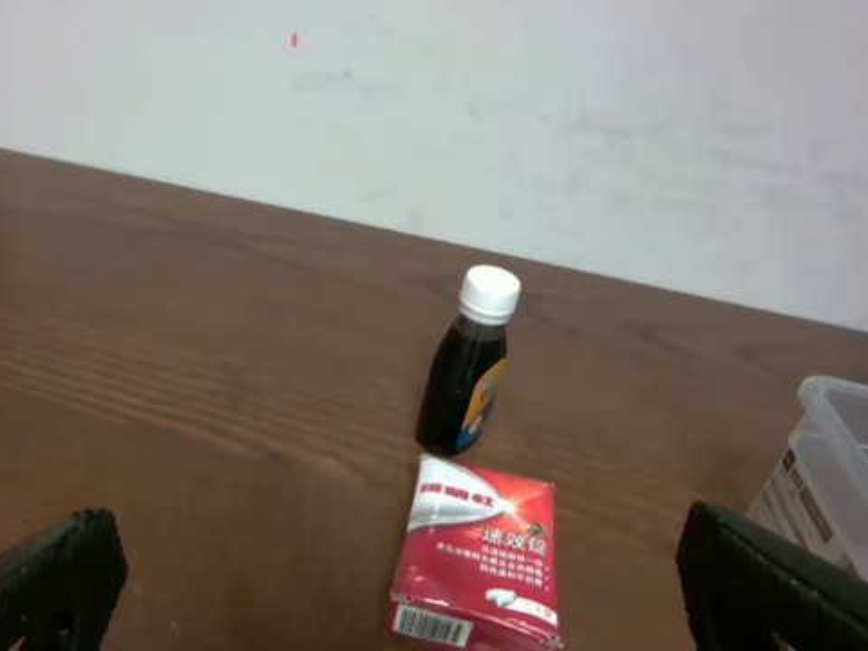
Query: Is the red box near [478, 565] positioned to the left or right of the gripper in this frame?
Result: Right.
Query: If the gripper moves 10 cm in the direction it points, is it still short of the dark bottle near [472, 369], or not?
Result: Yes.
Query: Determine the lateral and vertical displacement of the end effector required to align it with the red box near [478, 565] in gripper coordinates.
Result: 39 mm to the right; 127 mm down.
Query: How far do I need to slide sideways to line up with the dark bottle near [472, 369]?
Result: 46 mm to the right.
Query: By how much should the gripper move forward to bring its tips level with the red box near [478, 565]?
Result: Roughly 108 mm.
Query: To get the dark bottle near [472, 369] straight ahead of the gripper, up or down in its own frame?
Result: Down.
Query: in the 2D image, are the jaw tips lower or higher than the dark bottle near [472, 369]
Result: Lower.
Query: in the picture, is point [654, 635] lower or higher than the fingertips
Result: Lower.
